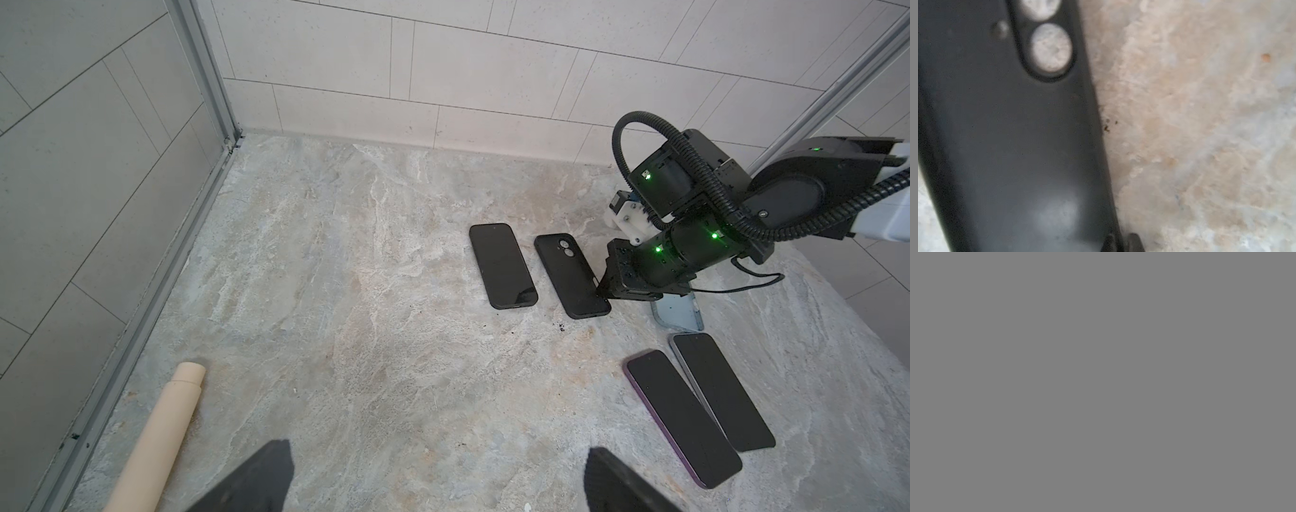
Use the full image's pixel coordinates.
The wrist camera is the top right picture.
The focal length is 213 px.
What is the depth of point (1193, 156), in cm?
8.7
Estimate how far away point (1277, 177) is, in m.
0.087
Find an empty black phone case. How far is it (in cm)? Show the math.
Location: (990, 118)
Edges: (918, 162), (1098, 110)
Apparent size = √((1098 − 918)² + (162 − 110)²) = 187 px
Physical size ≈ 8.1 cm
Depth = focal length × physical size / apparent size = 213 × 8.1 / 187 = 9.2 cm
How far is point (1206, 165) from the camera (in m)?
0.088
